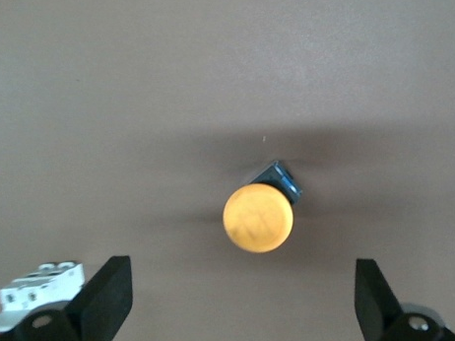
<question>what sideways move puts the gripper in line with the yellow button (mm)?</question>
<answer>right by 3 mm</answer>
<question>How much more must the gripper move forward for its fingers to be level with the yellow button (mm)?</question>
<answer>47 mm</answer>
